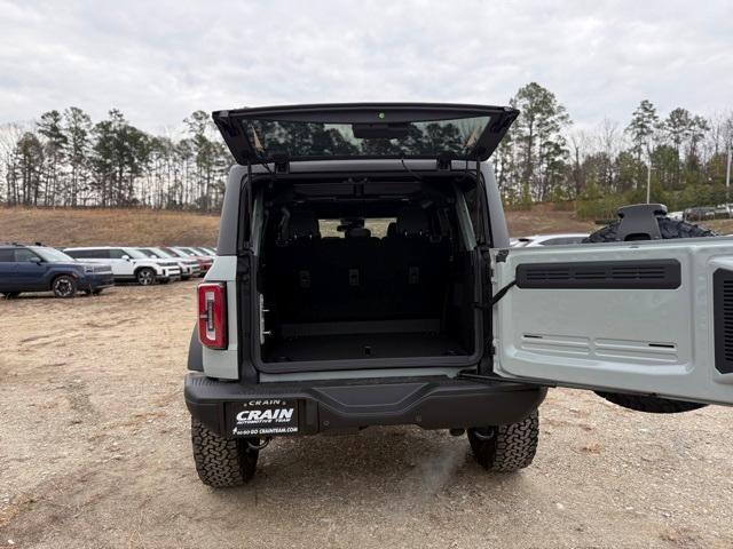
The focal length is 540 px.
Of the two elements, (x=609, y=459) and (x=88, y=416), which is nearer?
(x=609, y=459)

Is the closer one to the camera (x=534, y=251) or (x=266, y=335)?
(x=534, y=251)

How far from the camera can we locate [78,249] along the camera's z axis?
1962 centimetres

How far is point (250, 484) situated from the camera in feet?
11.1

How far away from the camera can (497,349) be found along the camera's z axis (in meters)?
2.82

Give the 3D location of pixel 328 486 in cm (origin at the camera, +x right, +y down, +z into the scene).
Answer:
(-24, 131, 333)

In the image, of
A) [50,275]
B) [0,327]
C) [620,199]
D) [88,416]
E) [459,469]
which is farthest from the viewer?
[620,199]

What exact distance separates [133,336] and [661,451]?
25.8 feet

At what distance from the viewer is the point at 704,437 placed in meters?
4.04

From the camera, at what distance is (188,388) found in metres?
2.80

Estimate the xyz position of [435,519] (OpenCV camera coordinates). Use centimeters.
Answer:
(37, 132, 291)

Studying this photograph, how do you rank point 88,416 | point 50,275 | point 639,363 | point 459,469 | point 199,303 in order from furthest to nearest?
1. point 50,275
2. point 88,416
3. point 459,469
4. point 199,303
5. point 639,363

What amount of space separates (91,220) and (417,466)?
52.1m

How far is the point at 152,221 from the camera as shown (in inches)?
1925

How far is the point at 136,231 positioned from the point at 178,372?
4343cm

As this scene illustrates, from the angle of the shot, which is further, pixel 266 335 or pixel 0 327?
pixel 0 327

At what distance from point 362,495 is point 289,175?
6.33 feet

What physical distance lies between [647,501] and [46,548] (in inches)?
127

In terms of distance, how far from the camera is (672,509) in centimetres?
299

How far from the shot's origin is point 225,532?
9.23 ft

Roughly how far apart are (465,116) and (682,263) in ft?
3.91

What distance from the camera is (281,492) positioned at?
3260mm

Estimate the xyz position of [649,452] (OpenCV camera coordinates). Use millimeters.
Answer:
(1987, 1248, 3783)
